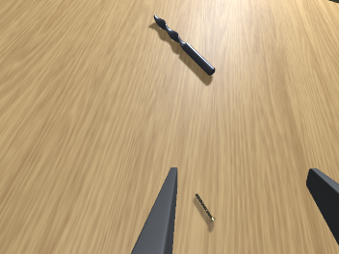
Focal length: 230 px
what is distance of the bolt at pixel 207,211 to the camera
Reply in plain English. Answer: The z-distance from the camera to the bolt at pixel 207,211 is 20.0 cm.
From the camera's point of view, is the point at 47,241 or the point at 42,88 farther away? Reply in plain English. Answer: Between the point at 42,88 and the point at 47,241, the one lying at greater depth is the point at 42,88.
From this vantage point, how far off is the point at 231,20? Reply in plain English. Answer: The range from the camera to the point at 231,20 is 37.8 cm.
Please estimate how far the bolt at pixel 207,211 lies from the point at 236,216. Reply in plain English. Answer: The bolt at pixel 207,211 and the point at 236,216 are 2.8 cm apart.
